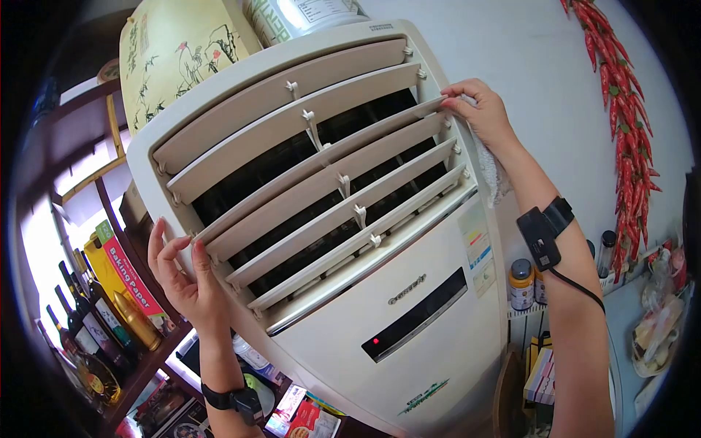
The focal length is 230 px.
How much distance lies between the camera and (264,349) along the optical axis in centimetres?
26.1

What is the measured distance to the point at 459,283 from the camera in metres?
0.36

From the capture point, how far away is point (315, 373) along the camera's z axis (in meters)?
0.29

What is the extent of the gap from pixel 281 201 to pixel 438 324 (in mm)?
332

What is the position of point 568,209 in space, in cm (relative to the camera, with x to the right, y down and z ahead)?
(25.7, -1.9, 18.5)

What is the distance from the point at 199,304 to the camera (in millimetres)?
184

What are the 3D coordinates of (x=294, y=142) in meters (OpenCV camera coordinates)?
(-0.111, -0.142, 0.361)

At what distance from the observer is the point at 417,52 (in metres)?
0.27

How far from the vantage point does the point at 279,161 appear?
1.146ft

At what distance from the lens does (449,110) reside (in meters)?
0.30

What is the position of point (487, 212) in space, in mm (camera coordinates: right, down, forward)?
(235, -23, 363)

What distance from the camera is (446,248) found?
32.9 cm

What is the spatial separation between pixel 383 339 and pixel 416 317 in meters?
0.06

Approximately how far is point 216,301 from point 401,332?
0.897ft

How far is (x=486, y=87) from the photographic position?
0.24m

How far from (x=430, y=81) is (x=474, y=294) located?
1.280 feet
